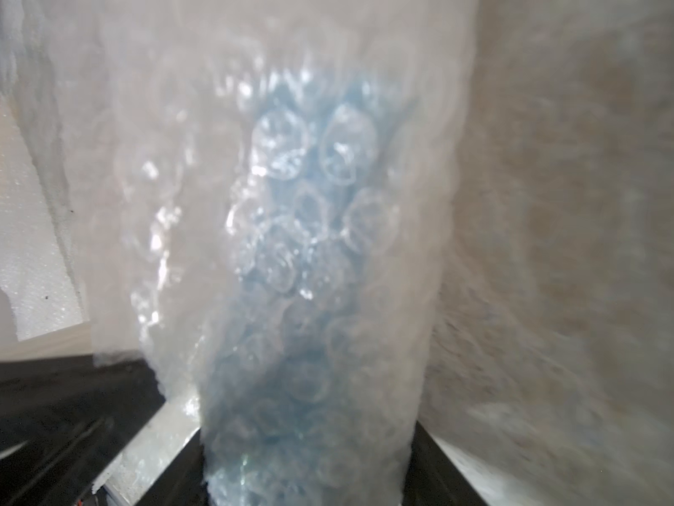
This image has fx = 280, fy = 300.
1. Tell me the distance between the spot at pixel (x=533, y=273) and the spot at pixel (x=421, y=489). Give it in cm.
6.0 cm
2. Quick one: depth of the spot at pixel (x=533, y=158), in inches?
3.1 in
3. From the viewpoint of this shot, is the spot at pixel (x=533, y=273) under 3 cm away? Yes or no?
no
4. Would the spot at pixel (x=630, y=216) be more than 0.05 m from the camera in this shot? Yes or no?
yes
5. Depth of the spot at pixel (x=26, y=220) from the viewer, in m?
0.309 m
